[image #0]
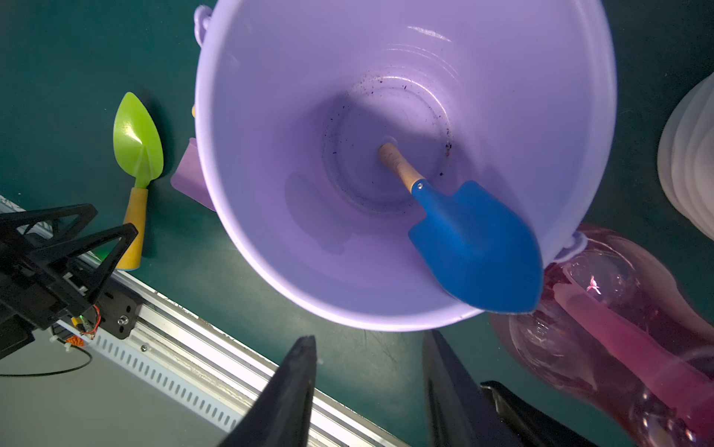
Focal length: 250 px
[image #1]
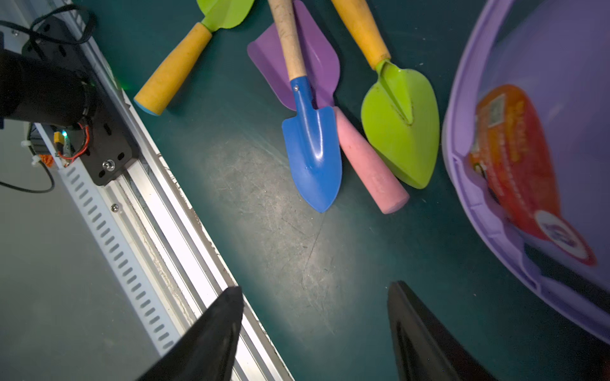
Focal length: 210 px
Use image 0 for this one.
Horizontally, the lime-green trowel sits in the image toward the left.
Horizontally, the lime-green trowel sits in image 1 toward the right.
